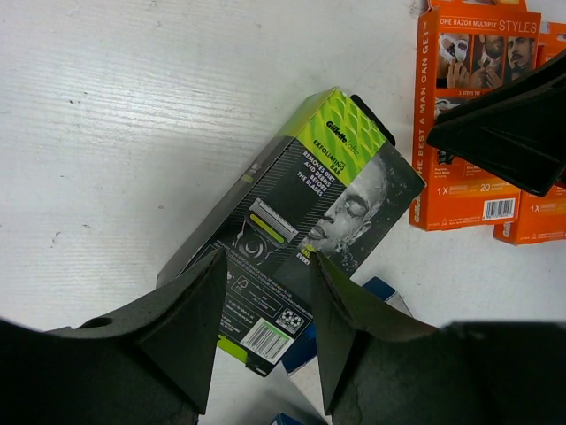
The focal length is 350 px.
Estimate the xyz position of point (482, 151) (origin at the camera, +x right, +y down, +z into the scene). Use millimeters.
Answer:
(133, -43, 228)

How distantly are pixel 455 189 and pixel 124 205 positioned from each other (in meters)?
0.263

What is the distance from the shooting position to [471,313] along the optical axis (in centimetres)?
35.8

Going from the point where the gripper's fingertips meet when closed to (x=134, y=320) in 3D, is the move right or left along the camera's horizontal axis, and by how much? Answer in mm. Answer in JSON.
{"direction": "left", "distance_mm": 27}

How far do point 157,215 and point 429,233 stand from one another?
23.9 cm

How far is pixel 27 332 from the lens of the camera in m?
0.038

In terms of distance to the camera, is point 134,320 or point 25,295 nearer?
point 134,320

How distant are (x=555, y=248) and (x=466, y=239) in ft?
0.401

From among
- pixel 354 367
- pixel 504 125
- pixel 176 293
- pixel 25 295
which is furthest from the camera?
pixel 25 295

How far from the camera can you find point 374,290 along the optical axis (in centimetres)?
29.9

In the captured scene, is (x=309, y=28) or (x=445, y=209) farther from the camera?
(x=445, y=209)

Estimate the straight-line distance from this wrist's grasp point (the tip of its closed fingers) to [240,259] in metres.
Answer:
0.074

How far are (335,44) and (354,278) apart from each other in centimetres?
19.3

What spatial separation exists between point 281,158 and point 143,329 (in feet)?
0.527

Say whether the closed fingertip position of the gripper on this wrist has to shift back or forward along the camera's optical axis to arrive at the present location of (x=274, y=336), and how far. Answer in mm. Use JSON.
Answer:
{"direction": "forward", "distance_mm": 88}

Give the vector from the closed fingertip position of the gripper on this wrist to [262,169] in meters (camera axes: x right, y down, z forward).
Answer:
(-0.007, -0.047, 0.072)

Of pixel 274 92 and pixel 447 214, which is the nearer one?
pixel 274 92

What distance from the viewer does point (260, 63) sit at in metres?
0.252

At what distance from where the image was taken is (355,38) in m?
0.267

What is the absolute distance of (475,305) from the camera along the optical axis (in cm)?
35.6

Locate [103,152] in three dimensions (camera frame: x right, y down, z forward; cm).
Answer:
(-12.1, -4.4, 23.6)

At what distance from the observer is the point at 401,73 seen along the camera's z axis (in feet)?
0.927

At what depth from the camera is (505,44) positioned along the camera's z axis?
27.3cm

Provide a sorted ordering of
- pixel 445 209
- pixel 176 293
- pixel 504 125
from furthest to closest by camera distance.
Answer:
pixel 445 209 → pixel 504 125 → pixel 176 293

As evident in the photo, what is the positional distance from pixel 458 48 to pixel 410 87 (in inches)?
1.68

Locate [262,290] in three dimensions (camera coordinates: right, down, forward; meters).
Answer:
(-0.012, 0.048, 0.227)

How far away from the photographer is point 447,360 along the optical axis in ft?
0.118
